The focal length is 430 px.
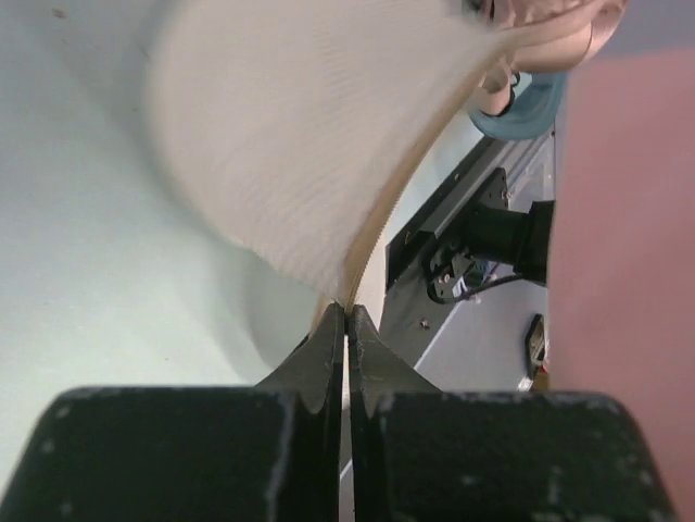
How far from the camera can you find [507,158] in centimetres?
57.5

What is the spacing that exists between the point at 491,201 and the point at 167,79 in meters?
0.42

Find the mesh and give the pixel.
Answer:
(293, 141)

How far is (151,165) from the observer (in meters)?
0.22

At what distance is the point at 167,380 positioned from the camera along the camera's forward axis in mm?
258

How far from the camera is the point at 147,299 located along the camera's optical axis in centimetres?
23.7

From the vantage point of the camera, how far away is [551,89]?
0.45 meters

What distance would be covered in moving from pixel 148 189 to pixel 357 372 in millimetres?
186

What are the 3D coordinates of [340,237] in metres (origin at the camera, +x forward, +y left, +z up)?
(0.133, 0.003, 0.008)

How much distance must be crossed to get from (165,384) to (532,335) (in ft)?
2.37

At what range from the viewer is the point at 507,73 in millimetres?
304

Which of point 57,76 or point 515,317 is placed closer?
point 57,76

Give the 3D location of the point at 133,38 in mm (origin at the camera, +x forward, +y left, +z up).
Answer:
(204, 106, 110)

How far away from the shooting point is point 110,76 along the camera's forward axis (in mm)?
200

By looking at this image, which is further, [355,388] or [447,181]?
[447,181]

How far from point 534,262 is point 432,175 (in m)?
0.14

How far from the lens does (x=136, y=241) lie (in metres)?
0.23

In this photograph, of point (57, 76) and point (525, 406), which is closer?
point (525, 406)
